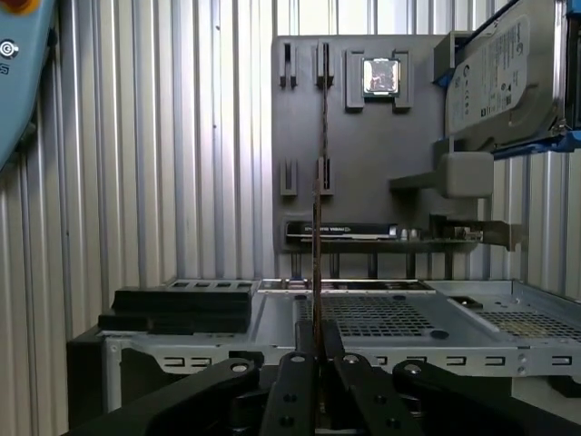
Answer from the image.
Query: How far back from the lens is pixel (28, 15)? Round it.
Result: 32cm
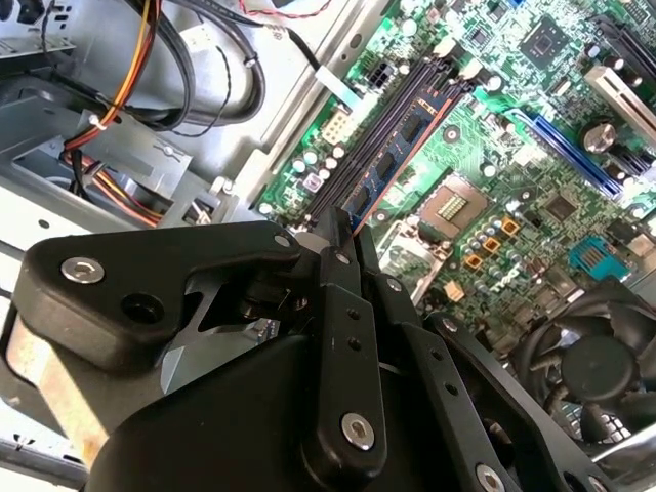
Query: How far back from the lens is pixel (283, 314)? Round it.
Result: 11cm
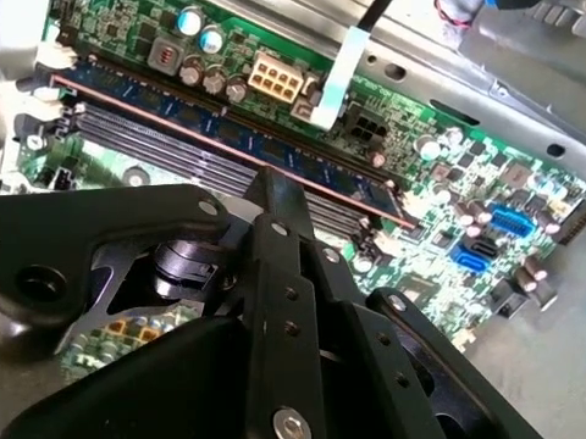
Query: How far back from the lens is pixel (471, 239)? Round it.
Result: 23cm
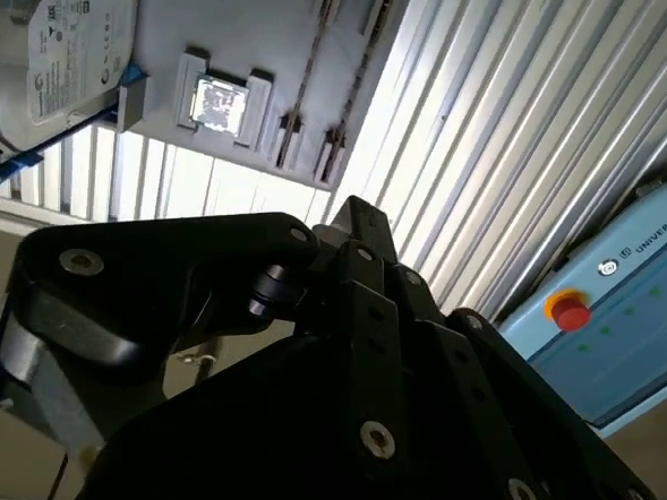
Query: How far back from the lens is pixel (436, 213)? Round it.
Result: 39cm
